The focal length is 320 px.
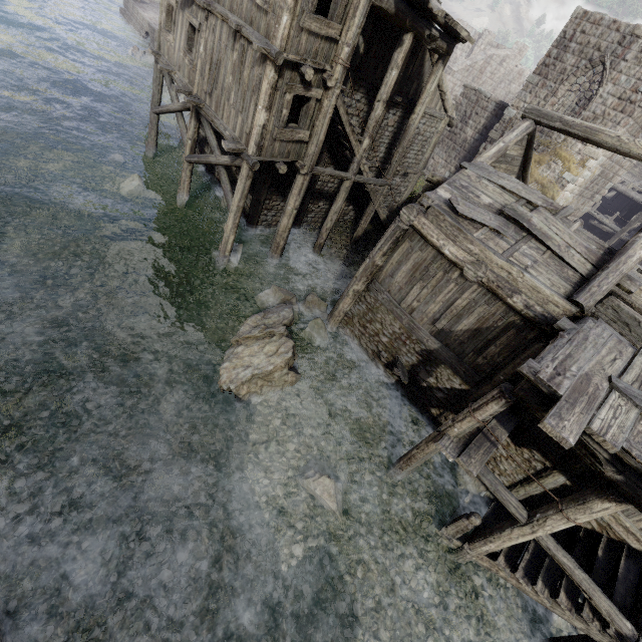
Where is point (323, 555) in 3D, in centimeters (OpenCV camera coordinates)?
(6, 535, 733)

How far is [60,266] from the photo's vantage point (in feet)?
34.1

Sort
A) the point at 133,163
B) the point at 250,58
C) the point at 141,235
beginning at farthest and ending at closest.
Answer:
the point at 133,163, the point at 141,235, the point at 250,58

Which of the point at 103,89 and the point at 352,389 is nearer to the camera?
the point at 352,389

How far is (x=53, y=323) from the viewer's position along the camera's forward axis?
898 centimetres

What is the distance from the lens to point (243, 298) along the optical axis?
40.2 feet

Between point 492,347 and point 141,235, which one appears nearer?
point 492,347

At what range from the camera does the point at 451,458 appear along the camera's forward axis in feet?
23.2

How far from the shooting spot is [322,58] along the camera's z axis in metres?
9.61

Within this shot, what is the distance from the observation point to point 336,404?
10.2 m

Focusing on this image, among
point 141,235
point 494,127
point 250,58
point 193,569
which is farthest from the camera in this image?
point 494,127

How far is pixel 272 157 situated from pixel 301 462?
965 centimetres

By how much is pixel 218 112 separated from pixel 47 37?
2475 cm

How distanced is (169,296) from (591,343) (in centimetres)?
1161

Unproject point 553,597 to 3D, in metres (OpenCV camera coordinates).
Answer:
(4.82, 5.74, 6.66)

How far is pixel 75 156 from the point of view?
15047 millimetres

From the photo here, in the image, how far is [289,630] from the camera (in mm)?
6254

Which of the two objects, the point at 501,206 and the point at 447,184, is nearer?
the point at 501,206

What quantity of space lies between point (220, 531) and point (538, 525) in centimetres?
661

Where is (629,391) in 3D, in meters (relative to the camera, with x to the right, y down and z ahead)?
(5.45, 1.25, 5.67)

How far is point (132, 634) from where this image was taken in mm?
5531

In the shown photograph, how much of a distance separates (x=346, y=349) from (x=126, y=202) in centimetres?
1155

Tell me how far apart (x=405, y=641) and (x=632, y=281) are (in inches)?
372
